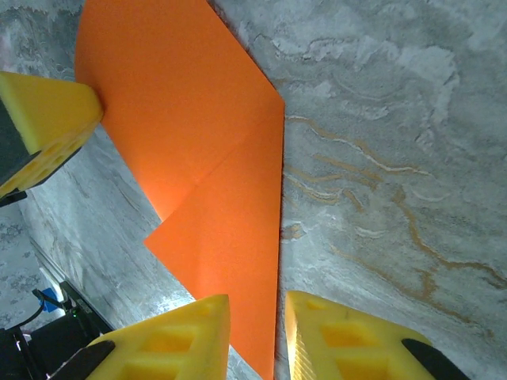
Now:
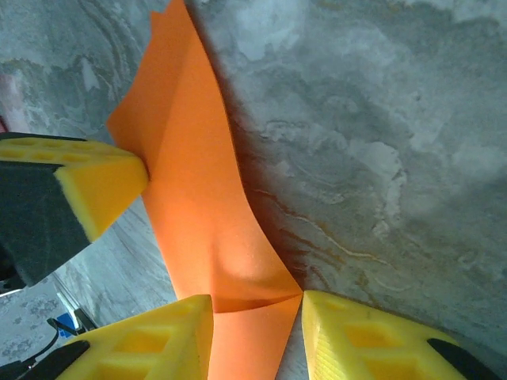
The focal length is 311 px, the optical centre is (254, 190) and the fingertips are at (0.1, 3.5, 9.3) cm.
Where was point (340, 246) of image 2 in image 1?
[378, 163]
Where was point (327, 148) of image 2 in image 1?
[376, 61]
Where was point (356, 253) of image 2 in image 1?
[396, 168]
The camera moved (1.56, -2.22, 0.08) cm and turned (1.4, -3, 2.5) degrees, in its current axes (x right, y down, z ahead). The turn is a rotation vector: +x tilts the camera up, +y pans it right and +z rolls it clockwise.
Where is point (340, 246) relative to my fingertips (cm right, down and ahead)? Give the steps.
Same point in image 1: (378, 163)
Lens distortion: small
Without the rotation = (378, 163) rotated by (-1.4, 3, -2.5) degrees = (396, 164)
Disparity in y = 164 - 246 = -82 px
Pixels from centre = 164 - 190 = -26 px
Depth = (focal length * move down - pixels from centre * move ahead) / disparity = (311 * (-2.22) - (-26) * 0.08) / (-82) = (-690.42 - (-2.08)) / (-82) = -688.34 / (-82) = 8.4 cm
Right of the camera = (x - centre x) * depth / focal length = (340 - 254) * 8.4 / 311 = 2.3 cm
Down from the camera = (y - centre y) * depth / focal length = (246 - 190) * 8.4 / 311 = 1.5 cm
From the fingertips = (right, down, depth) - fingertips = (2.3, 1.5, 8.4) - (0.1, 3.5, 9.3) = (2.2, -2.0, -0.9) cm
Between the fingers? no
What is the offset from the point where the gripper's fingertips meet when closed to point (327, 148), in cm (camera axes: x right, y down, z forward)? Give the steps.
Same point in image 1: (376, 61)
Lens distortion: small
Without the rotation = (376, 61) rotated by (-1.4, 3, -2.5) degrees = (388, 62)
Disparity in y = 62 - 148 = -86 px
Pixels from centre = 62 - 190 = -128 px
Depth = (focal length * move down - pixels from centre * move ahead) / disparity = (311 * (-2.22) - (-128) * 0.08) / (-86) = (-690.42 - (-10.24)) / (-86) = -680.18 / (-86) = 7.9 cm
Right of the camera = (x - centre x) * depth / focal length = (327 - 254) * 7.9 / 311 = 1.9 cm
Down from the camera = (y - centre y) * depth / focal length = (148 - 190) * 7.9 / 311 = -1.1 cm
From the fingertips = (right, down, depth) - fingertips = (1.9, -1.1, 7.9) - (0.1, 3.5, 9.3) = (1.8, -4.6, -1.4) cm
Between the fingers? no
